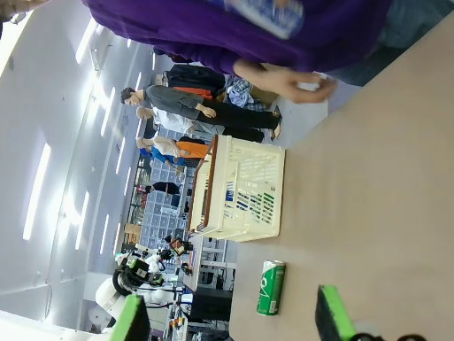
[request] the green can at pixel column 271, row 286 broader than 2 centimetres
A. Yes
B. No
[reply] A
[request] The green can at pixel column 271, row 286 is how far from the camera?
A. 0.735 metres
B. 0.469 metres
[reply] A
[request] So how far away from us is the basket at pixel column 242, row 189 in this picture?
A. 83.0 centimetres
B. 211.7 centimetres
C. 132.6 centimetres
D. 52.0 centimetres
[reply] A
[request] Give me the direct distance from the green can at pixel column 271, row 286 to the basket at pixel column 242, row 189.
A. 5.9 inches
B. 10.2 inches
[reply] B
